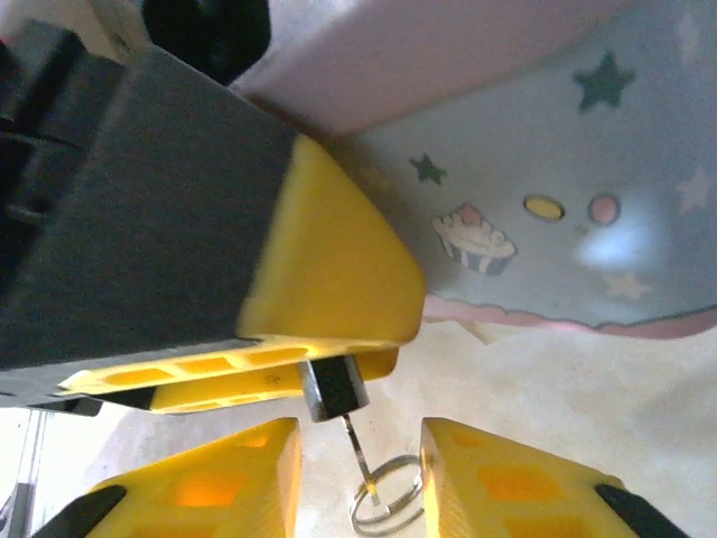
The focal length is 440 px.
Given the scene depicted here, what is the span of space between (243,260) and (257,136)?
21mm

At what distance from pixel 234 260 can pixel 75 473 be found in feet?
1.24

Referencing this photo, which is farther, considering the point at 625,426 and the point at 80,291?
the point at 625,426

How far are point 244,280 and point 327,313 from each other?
14 millimetres

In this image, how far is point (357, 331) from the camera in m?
0.07

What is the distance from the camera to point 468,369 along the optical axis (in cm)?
13.6

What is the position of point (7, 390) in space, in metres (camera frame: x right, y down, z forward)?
(-0.054, 0.018, 0.067)

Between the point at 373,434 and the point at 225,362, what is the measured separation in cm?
8.7

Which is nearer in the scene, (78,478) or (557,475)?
(557,475)

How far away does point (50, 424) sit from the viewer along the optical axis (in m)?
0.48

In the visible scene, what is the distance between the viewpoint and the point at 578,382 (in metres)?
0.11

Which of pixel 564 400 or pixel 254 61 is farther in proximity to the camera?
pixel 254 61

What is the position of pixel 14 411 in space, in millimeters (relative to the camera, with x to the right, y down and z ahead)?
(-464, 186, 587)

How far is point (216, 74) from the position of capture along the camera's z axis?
0.13 m

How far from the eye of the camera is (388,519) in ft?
0.42

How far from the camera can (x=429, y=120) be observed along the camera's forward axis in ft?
0.21

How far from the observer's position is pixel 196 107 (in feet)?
0.23

